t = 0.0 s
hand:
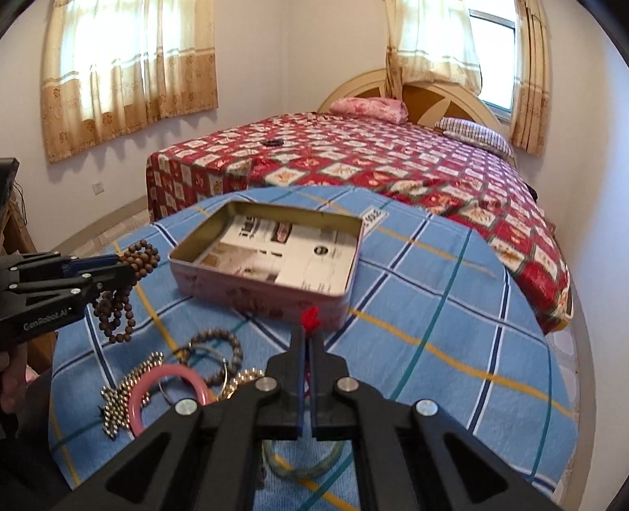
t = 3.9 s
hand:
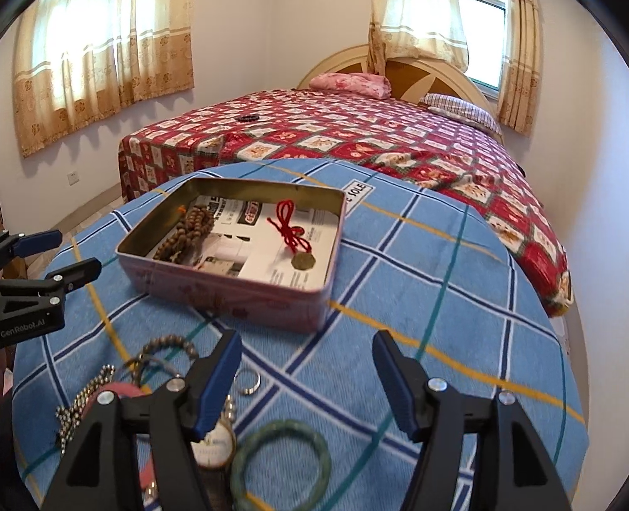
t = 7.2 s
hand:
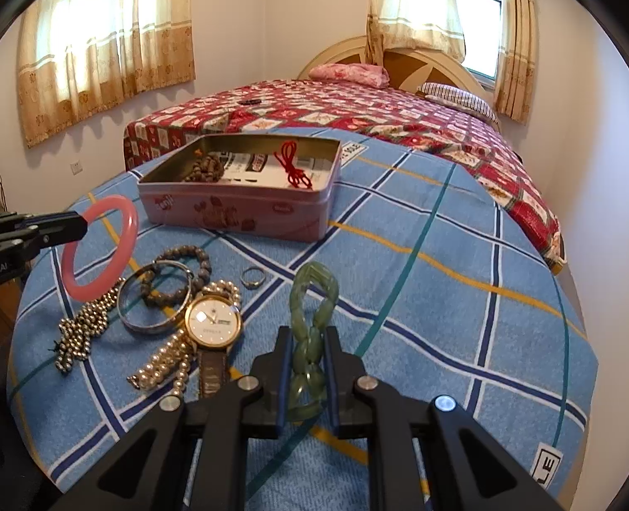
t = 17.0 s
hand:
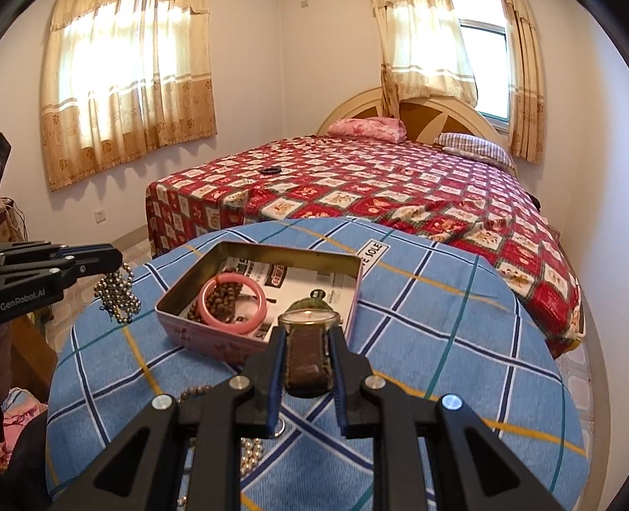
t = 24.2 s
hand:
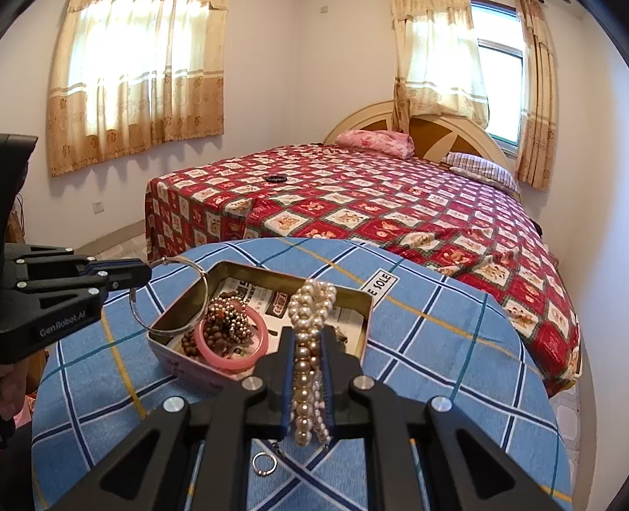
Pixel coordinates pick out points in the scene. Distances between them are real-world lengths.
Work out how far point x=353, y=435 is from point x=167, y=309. 0.23 metres
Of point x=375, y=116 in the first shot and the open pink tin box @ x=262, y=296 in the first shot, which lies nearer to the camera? The open pink tin box @ x=262, y=296 in the first shot
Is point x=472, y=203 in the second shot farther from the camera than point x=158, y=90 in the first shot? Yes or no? No
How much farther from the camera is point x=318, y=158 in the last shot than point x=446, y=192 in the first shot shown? 0.90 metres
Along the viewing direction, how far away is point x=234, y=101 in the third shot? 0.87 metres
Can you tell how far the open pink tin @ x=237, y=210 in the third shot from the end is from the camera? 0.21 metres
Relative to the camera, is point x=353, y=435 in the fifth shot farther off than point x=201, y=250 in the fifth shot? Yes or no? No
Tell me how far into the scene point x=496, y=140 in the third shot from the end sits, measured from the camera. 0.86 metres
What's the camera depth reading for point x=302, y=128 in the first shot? 1.22 metres
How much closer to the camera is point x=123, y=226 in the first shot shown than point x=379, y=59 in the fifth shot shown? 0.28 metres
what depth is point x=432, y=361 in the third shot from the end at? 0.13 metres
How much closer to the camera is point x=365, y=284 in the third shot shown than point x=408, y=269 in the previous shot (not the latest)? 0.16 metres
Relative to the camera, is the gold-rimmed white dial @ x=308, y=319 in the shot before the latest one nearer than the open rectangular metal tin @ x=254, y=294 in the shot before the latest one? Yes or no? Yes
